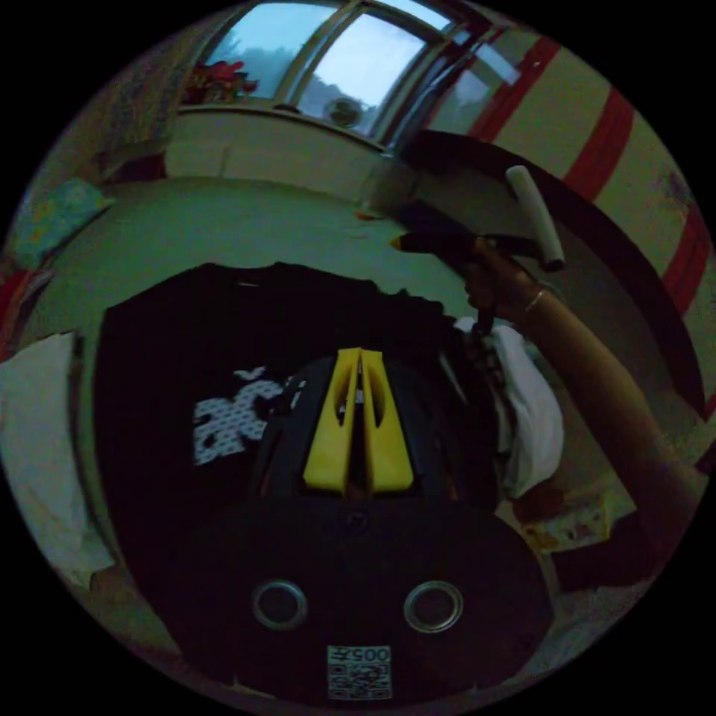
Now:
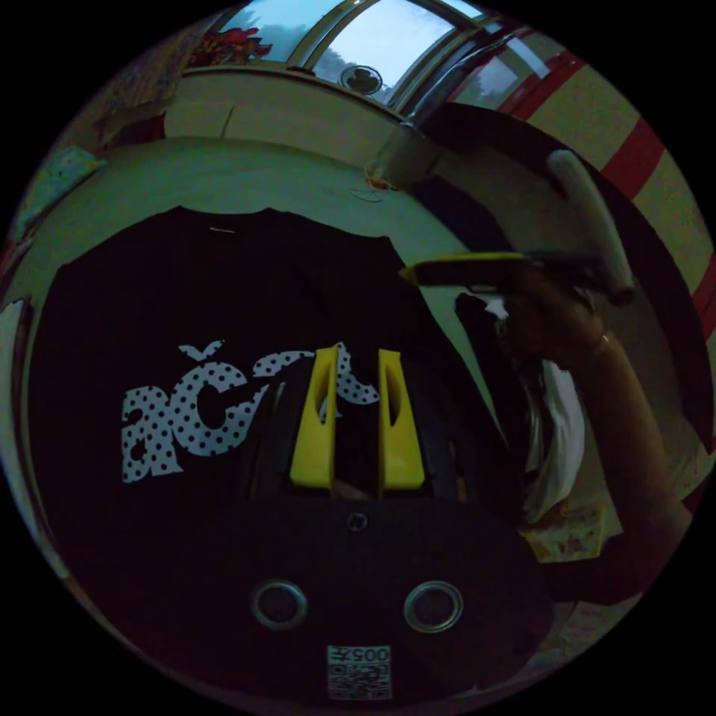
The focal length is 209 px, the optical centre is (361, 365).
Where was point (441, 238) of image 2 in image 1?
[423, 262]
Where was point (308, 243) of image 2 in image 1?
[313, 288]
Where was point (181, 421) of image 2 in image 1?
[242, 419]
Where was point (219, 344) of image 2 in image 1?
[263, 368]
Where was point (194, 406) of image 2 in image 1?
[251, 409]
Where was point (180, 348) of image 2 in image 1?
[234, 373]
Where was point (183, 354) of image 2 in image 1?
[237, 376]
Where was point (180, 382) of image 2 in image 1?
[238, 394]
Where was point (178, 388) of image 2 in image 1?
[237, 398]
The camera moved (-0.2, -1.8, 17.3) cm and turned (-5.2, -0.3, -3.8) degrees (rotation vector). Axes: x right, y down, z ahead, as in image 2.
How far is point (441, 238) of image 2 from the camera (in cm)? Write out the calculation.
In image 1: (423, 262)
Lens distortion: too large to triangulate
Estimated depth: about 129.0 cm
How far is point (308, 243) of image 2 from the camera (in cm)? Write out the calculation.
In image 1: (313, 288)
Lens distortion: too large to triangulate
Estimated depth: about 48.7 cm
